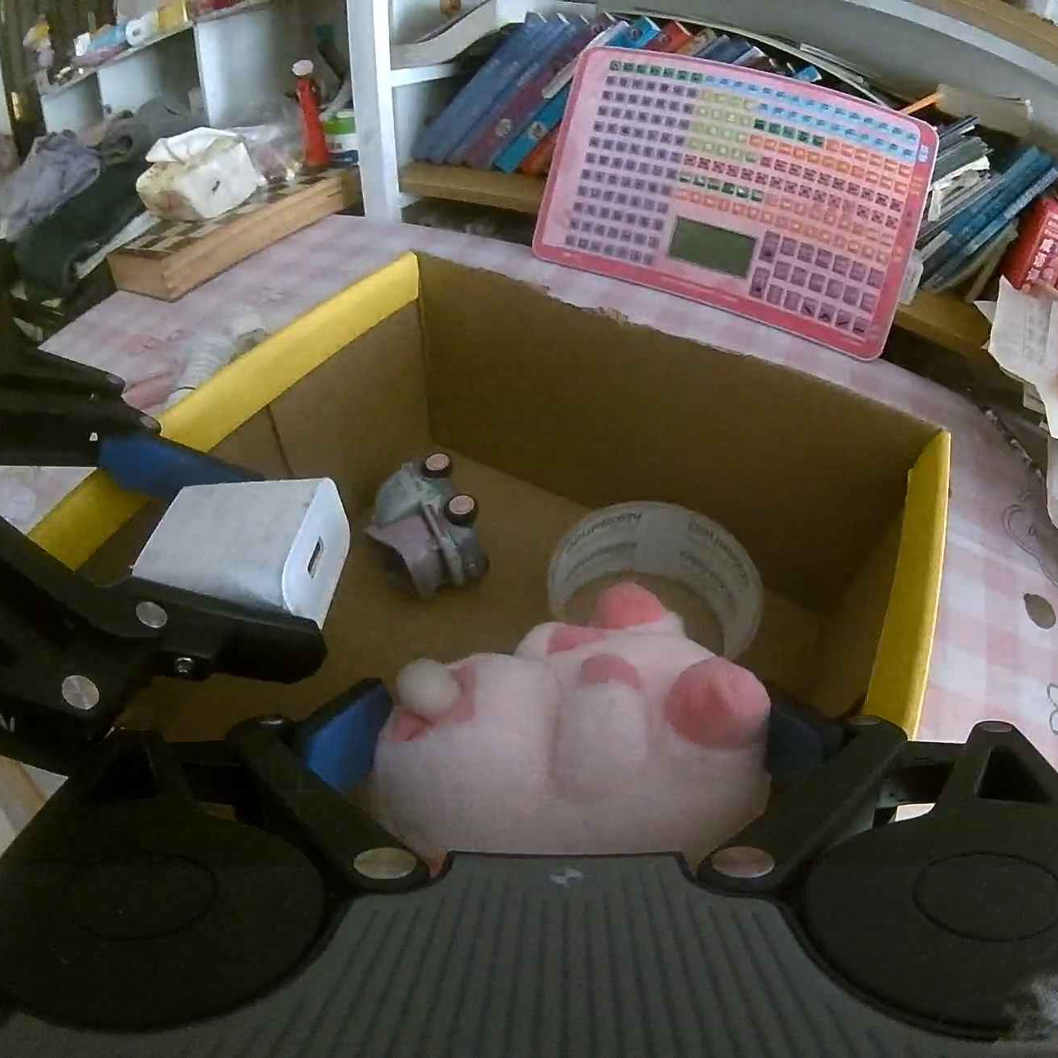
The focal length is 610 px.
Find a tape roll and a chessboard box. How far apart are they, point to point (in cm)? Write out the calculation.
Tape roll: at (671, 541), depth ≈ 25.3 cm
Chessboard box: at (173, 259), depth ≈ 44.9 cm
Difference in the image plane ≈ 49.5 cm
Depth difference = 44.9 - 25.3 = 19.6 cm
Total distance = sqrt(difference in the image plane^2 + depth difference^2) = sqrt(49.5^2 + 19.6^2) = 53.2 cm
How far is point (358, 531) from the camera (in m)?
0.29
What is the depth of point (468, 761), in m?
0.12
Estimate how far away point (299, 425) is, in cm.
23.4
